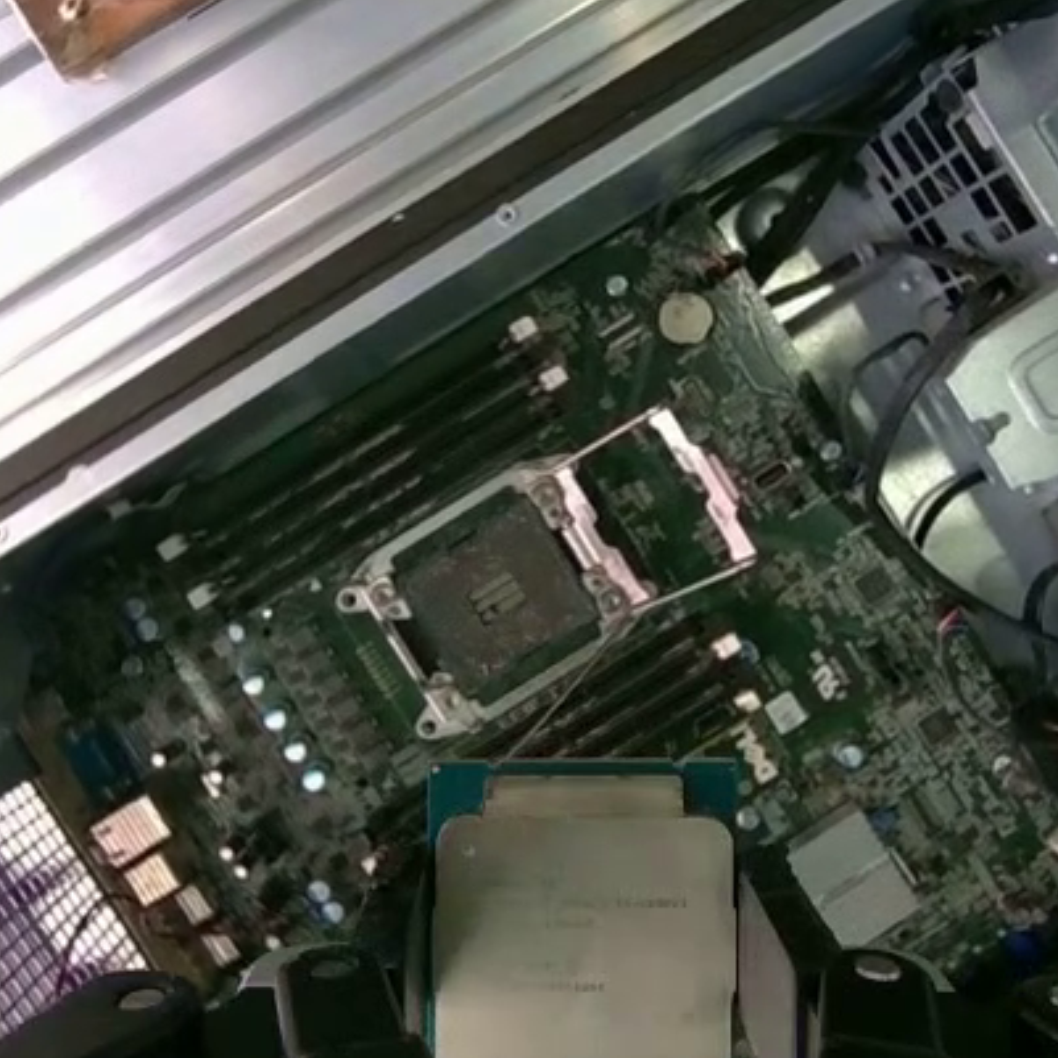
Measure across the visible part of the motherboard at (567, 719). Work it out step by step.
True size: about 29.8 cm
Opposite edges: (161, 941), (881, 549)
Size in the image = sqrt((881 - 161)^2 + (941 - 549)^2) = 820 px
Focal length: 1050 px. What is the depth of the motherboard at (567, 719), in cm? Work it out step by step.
Distance = focal length * true size / size in the image = 1050 * 29.8 / 820 = 38.2 cm
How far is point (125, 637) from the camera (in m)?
0.386
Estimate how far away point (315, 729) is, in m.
0.387
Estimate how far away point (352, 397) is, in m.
0.388
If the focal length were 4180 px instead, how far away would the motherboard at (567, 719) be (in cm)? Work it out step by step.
Distance = focal length * true size / size in the image = 4180 * 29.8 / 820 = 151.9 cm
